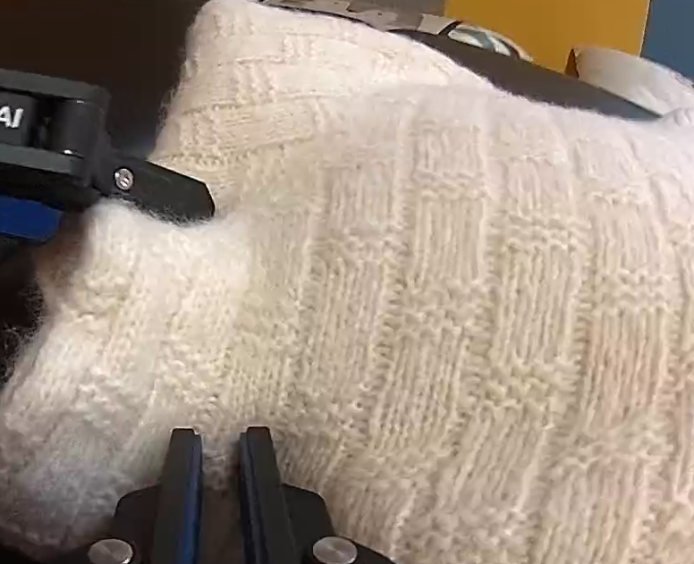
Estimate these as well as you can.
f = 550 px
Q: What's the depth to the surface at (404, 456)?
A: approximately 0.106 metres
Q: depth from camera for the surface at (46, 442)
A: approximately 0.106 metres
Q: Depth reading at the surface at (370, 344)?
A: approximately 0.113 metres
